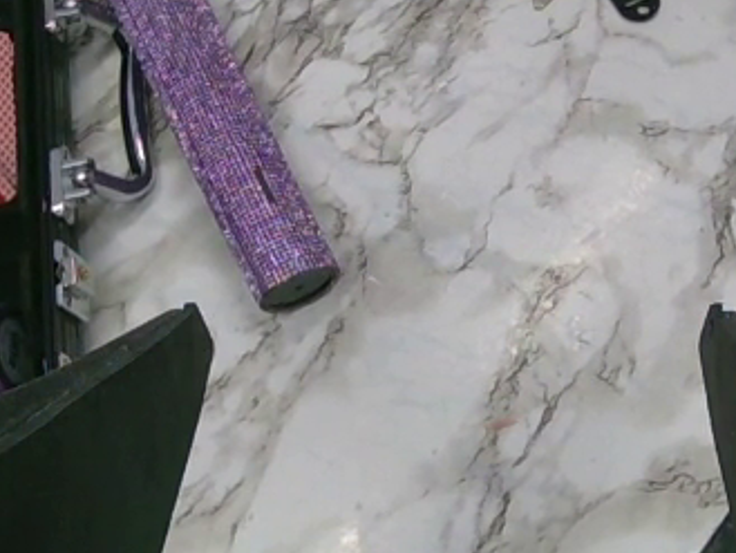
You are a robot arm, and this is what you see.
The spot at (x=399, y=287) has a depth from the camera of 38 centimetres.
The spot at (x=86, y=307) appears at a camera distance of 38 centimetres.
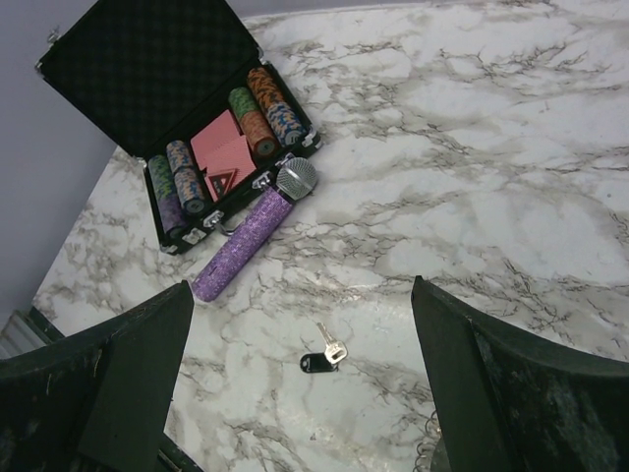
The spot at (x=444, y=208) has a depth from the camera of 44 centimetres.
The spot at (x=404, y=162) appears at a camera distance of 49 centimetres.
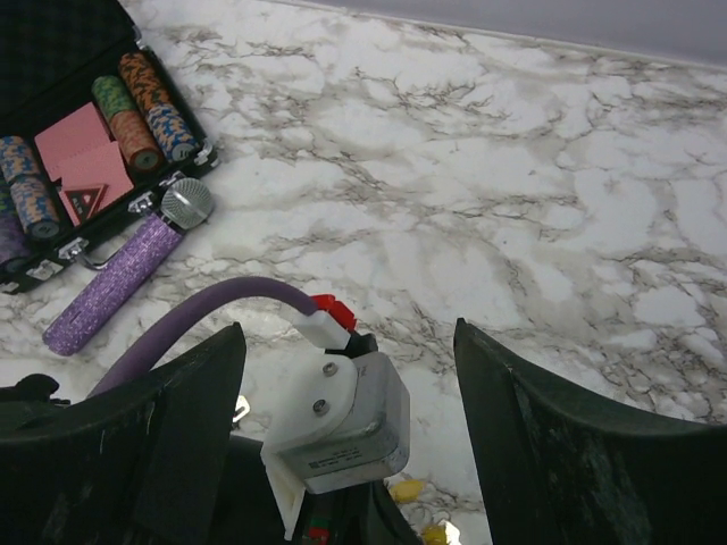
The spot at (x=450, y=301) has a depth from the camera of 45 centimetres.
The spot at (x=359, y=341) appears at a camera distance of 18 centimetres.
